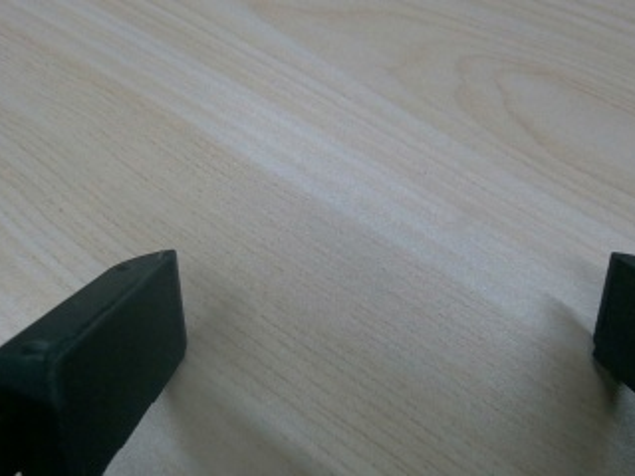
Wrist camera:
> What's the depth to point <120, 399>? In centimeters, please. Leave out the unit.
6.8
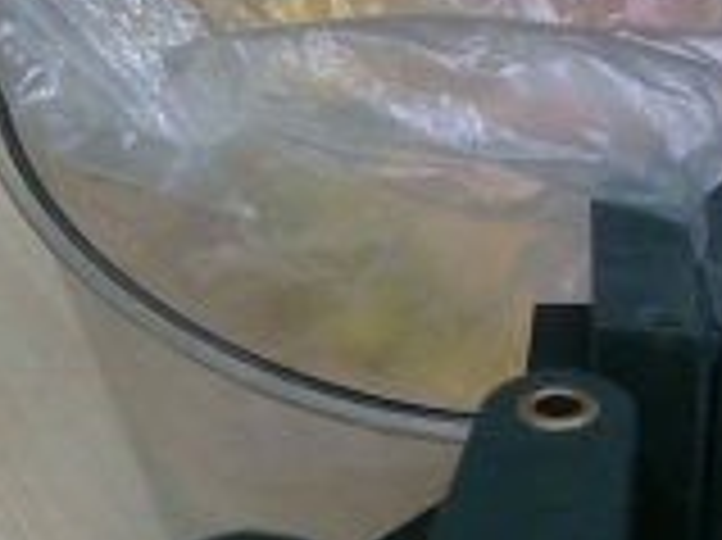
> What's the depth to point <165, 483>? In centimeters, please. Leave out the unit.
28.6
